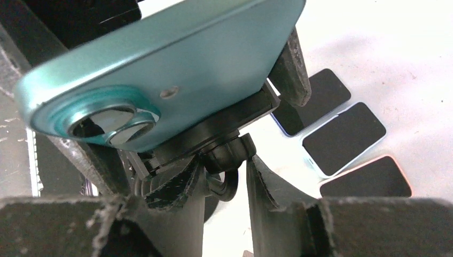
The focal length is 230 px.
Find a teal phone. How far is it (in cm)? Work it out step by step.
Location: (137, 85)
Edge pixels: (38, 131), (298, 18)
Size in pixels = sqrt((298 - 38)^2 + (131 - 18)^2) = 283 px
True size ≈ 6.8 cm
Depth = focal length * true size / size in pixels = 230 * 6.8 / 283 = 5.5 cm
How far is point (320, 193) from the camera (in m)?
0.35
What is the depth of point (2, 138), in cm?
32.1
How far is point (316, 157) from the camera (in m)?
0.36
